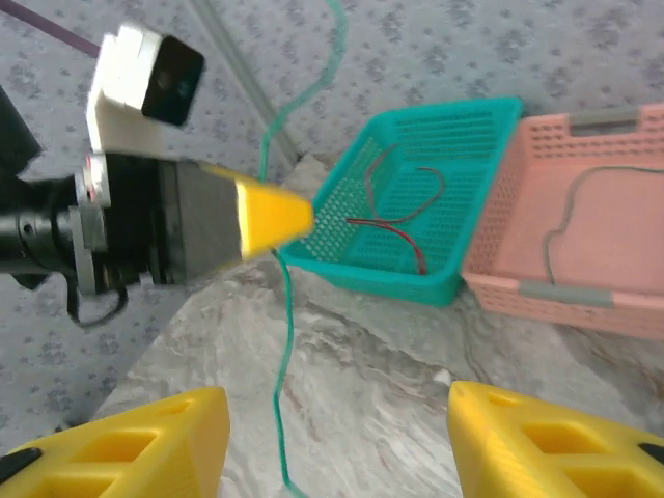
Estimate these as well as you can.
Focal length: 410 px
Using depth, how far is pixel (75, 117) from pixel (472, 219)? The distance is about 25.2 in.
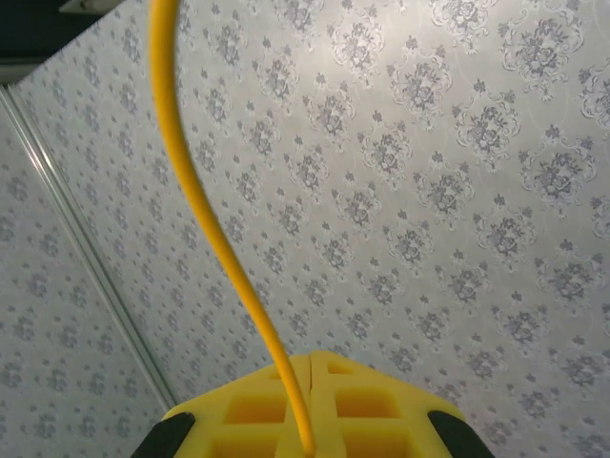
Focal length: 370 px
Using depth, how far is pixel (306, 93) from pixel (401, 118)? The distance is about 5.1 in.
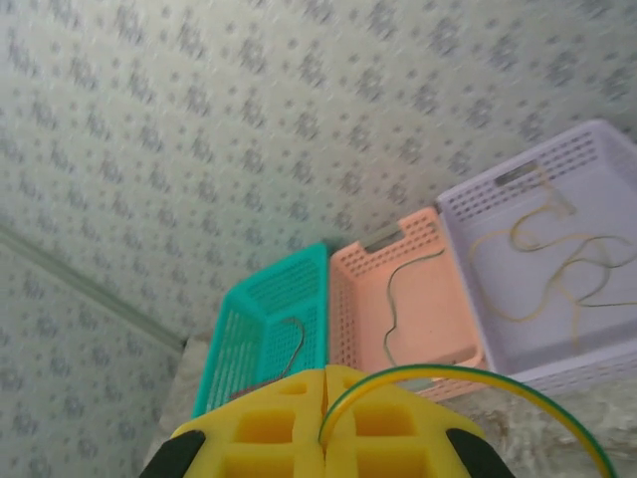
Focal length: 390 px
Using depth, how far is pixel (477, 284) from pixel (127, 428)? The distance is about 31.8 in.
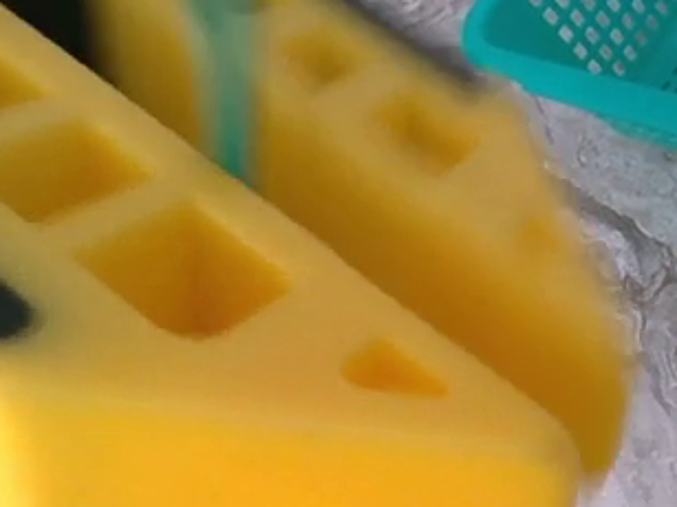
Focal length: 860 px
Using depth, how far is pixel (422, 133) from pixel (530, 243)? The distance is about 0.7 in.
